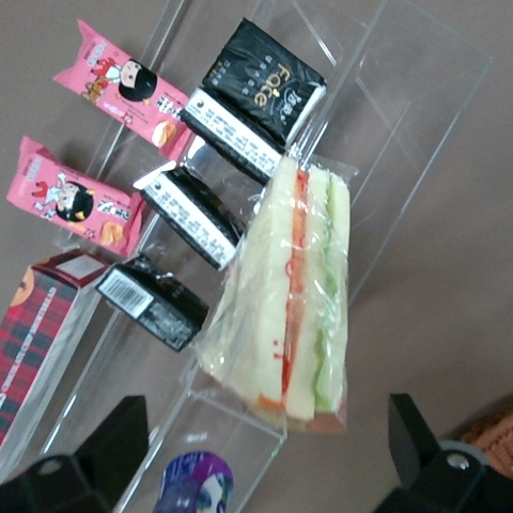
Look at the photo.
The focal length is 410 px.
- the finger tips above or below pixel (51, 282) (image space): Below.
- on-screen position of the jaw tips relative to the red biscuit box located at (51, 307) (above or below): Below.
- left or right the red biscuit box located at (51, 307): Left.
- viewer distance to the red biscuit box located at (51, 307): 30.9 centimetres.
